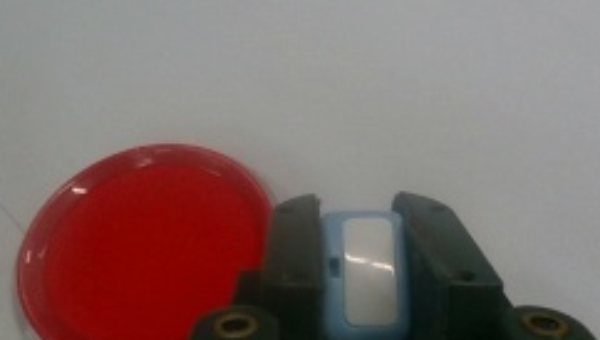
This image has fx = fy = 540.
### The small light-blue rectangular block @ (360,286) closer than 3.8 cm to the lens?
No

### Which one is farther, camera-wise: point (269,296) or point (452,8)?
Point (452,8)

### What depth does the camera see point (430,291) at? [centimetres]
7.8 cm

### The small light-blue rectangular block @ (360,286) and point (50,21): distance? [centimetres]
22.4 cm

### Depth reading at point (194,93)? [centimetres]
21.7 cm

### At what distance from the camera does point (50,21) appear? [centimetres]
25.3 cm

